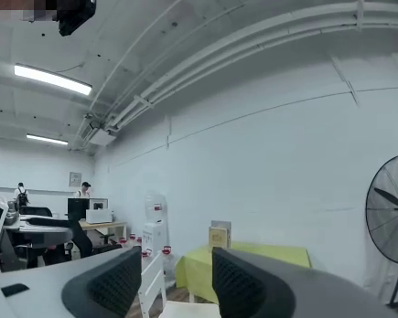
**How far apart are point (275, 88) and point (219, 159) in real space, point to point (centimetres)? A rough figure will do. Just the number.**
108

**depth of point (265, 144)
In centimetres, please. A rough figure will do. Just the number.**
146

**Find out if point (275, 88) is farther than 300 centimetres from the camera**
no

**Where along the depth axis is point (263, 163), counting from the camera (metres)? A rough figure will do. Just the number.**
1.43

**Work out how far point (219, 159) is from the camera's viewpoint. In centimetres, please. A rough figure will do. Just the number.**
174

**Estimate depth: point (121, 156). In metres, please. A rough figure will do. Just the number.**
3.49

